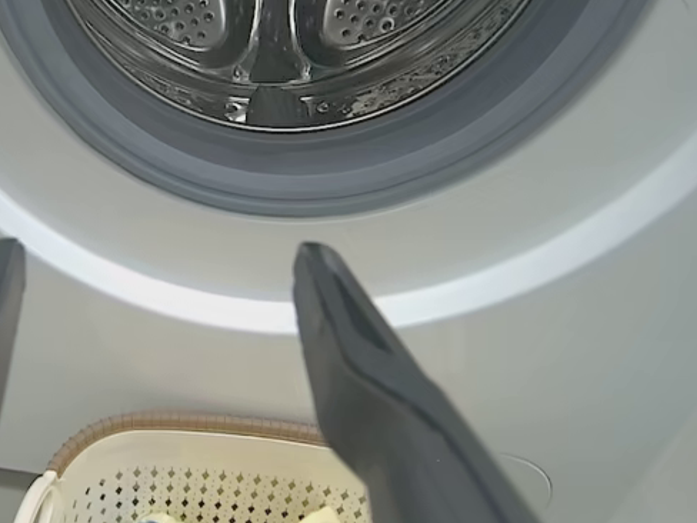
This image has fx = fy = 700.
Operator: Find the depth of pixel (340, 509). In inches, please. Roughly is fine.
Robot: ~21 in.
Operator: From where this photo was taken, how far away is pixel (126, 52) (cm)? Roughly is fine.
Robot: ~37 cm.
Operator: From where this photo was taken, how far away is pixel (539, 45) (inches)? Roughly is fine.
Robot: ~15 in.
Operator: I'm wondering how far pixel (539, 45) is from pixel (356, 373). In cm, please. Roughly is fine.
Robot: ~32 cm.
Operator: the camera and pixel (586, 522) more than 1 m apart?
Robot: No.
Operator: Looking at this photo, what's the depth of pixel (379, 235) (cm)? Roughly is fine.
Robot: ~43 cm.
